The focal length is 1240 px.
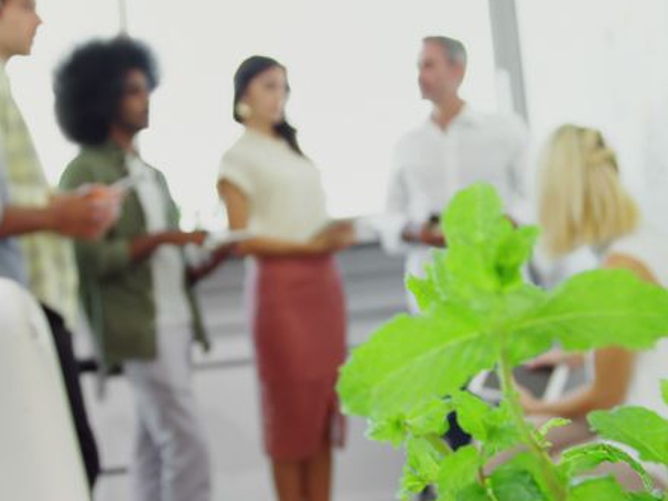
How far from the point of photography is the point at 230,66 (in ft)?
14.4

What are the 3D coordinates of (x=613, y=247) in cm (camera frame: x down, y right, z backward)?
(-1, 62, -274)

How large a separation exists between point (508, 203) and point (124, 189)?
3.28ft

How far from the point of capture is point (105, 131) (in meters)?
3.15

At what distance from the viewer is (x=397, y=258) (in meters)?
4.18

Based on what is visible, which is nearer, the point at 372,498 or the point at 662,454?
the point at 662,454

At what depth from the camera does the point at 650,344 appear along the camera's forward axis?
0.93 feet

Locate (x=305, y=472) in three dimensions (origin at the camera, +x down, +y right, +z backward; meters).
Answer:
(0.61, -0.08, -3.42)

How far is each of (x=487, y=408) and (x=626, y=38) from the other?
3.65 metres

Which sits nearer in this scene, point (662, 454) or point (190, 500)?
point (662, 454)

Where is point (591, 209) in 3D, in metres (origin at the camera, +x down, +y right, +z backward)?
(-0.09, 0.59, -2.84)

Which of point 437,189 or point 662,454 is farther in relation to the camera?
point 437,189

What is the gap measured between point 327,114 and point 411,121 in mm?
303

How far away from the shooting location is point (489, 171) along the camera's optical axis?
3394mm

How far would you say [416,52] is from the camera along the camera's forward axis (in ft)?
14.5

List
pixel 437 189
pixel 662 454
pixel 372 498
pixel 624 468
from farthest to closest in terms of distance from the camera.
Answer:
pixel 372 498, pixel 437 189, pixel 624 468, pixel 662 454

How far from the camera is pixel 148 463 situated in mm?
3235

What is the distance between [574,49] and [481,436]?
3.97 m

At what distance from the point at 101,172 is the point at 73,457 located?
2687mm

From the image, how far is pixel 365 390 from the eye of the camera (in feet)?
1.03

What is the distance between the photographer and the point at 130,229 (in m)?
3.13

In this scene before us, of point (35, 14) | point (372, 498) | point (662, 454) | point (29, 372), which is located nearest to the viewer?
point (662, 454)

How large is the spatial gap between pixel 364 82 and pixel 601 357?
2.02 m
